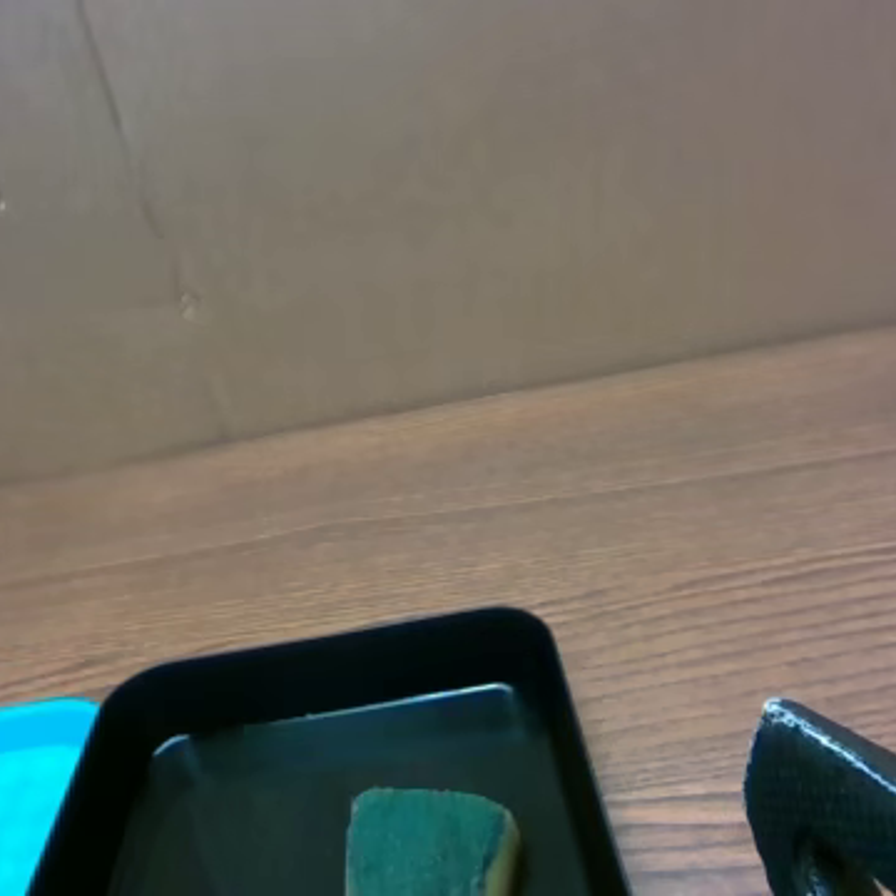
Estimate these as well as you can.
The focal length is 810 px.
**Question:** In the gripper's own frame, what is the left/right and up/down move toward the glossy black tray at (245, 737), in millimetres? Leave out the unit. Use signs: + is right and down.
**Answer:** [-50, 191]

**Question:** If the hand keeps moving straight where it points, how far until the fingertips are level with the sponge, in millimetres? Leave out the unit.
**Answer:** 110

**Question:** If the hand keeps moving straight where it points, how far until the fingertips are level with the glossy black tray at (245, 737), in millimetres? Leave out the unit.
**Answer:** 195

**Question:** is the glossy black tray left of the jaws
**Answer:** yes

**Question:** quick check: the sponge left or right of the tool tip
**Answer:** right

